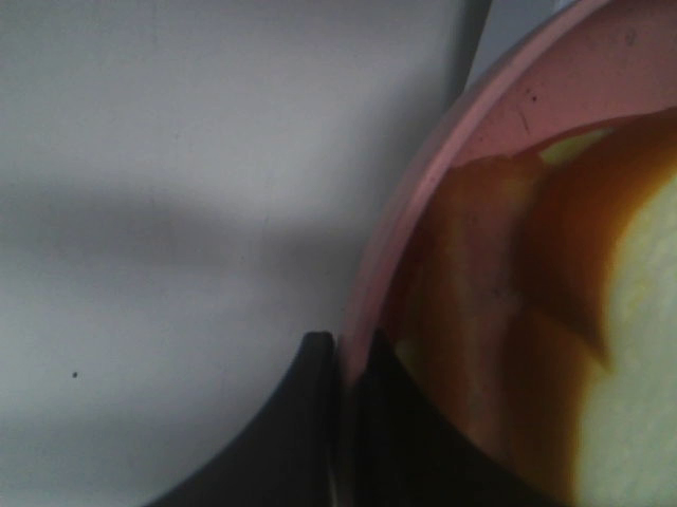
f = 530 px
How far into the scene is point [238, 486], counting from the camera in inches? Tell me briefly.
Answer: It's roughly 2.5 inches from the lens.
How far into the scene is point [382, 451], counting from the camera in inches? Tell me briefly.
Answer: It's roughly 2.8 inches from the lens.
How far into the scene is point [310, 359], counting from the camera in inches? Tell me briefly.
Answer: It's roughly 4.0 inches from the lens.
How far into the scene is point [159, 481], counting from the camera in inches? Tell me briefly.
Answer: It's roughly 6.7 inches from the lens.
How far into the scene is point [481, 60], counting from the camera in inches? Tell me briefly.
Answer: It's roughly 6.9 inches from the lens.
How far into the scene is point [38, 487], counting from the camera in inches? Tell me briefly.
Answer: It's roughly 6.1 inches from the lens.
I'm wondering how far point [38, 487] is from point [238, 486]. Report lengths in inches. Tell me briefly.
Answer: They're about 5.0 inches apart.
